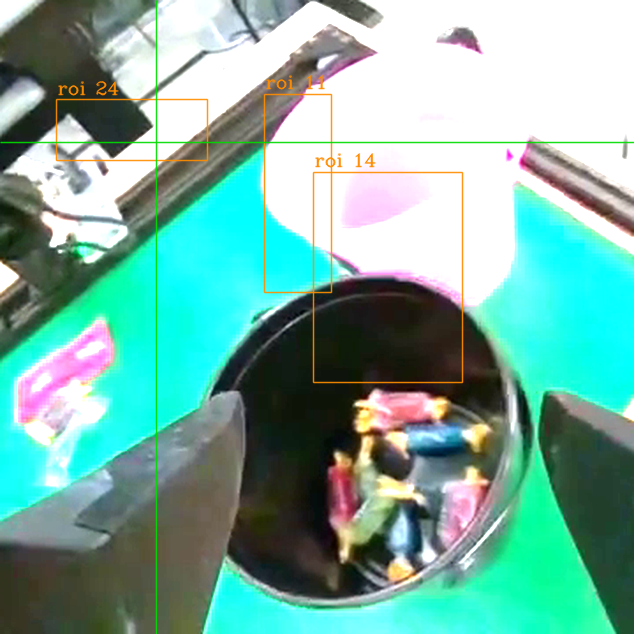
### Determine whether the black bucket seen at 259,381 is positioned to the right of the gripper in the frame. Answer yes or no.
No

